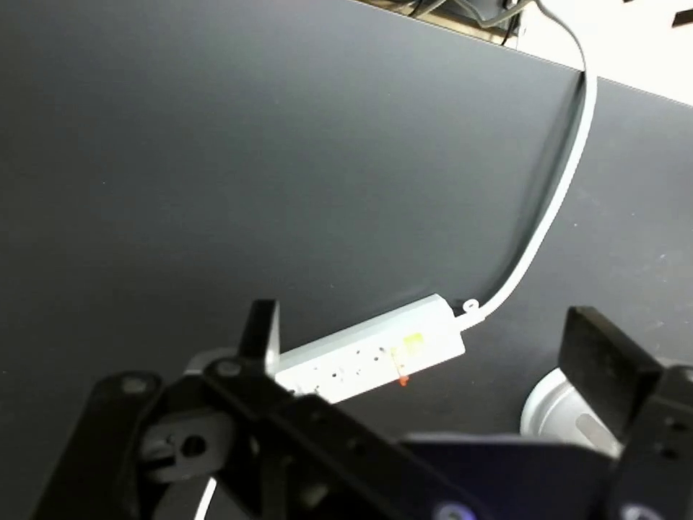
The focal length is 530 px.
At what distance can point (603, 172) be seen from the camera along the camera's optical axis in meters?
0.50

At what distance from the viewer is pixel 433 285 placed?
509 mm

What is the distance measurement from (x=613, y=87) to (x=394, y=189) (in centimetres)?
21.2

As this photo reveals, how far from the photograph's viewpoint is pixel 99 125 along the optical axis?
43.2 centimetres

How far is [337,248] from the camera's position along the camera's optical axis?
48.8cm

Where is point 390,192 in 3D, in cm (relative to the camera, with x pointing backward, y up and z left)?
(-48.0, 6.1, -3.9)

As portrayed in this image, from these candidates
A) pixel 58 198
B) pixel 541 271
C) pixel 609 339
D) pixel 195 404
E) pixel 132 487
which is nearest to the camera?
pixel 132 487

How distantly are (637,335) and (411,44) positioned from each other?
36.9 centimetres

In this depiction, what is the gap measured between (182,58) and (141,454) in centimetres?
40.2

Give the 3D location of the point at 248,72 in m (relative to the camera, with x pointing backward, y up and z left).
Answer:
(-0.437, 0.155, 0.082)

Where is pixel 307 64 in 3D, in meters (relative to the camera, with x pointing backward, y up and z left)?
(-0.441, 0.163, 0.033)

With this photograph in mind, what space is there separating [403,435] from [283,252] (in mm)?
232

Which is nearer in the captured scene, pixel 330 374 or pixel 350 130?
pixel 350 130

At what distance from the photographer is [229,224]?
469 mm

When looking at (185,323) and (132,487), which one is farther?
(185,323)

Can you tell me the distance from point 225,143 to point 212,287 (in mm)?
131

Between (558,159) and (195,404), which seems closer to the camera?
(195,404)

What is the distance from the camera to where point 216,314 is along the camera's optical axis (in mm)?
490

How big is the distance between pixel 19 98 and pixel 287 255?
0.25 metres

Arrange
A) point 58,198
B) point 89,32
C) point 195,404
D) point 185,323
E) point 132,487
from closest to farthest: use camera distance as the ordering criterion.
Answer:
point 132,487, point 195,404, point 89,32, point 58,198, point 185,323

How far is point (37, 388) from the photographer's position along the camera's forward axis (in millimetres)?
488

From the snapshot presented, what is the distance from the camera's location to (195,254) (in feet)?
1.55

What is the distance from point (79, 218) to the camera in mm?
451
